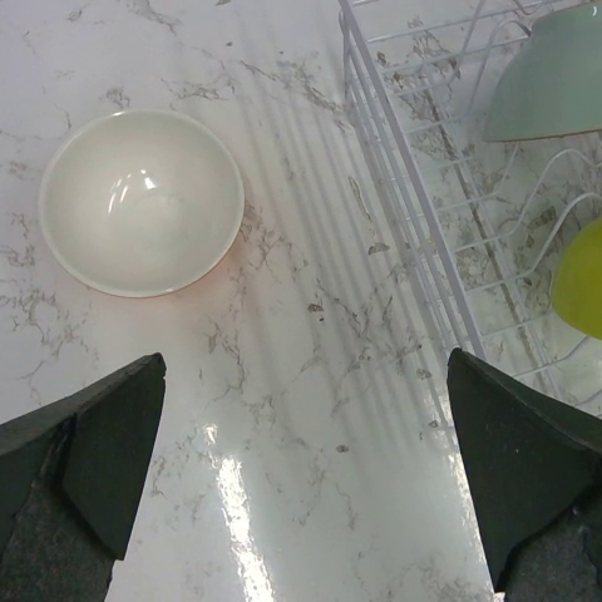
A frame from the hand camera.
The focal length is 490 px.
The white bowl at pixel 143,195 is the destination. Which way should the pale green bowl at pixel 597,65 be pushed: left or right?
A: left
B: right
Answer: A: left
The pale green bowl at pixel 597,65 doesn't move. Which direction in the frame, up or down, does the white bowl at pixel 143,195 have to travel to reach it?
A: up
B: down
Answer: A: up
